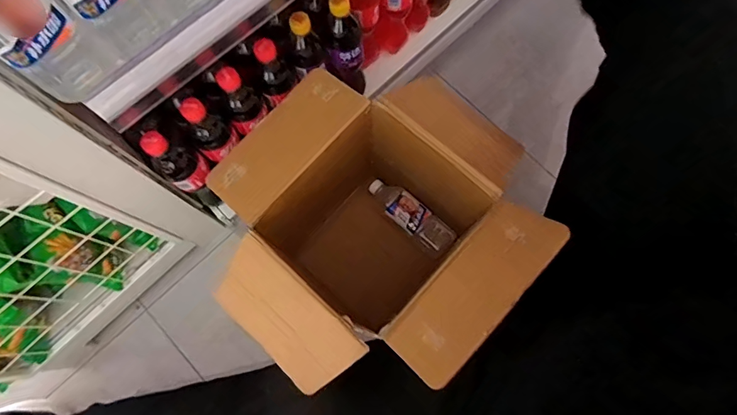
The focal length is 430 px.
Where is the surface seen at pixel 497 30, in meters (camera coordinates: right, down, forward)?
(0.301, -0.412, 1.011)

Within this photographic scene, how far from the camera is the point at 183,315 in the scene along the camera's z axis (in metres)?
0.933

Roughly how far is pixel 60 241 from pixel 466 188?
1.937 feet

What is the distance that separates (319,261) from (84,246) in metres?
0.426

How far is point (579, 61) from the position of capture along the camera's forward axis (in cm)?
96.4

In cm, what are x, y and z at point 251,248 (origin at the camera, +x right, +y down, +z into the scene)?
(-15.9, 5.5, 58.8)

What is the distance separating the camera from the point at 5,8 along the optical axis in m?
0.301

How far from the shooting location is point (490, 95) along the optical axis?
104.0 centimetres

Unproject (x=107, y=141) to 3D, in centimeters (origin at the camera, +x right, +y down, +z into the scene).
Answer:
(-31.8, -8.1, 52.8)

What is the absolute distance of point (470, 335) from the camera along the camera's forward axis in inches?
19.09

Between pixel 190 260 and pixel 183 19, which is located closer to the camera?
pixel 183 19

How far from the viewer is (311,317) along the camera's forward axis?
574mm

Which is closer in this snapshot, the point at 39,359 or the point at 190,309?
the point at 39,359

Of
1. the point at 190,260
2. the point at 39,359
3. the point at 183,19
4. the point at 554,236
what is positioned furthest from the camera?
the point at 190,260

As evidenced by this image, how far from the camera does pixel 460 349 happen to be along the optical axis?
48.1 centimetres

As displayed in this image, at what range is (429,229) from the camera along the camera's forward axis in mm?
864

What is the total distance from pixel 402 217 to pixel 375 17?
371 millimetres

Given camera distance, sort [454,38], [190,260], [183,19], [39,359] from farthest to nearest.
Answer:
[454,38], [190,260], [39,359], [183,19]

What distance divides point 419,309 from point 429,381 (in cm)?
8.8

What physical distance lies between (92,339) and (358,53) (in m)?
0.763

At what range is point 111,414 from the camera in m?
0.704

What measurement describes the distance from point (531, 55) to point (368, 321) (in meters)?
0.709
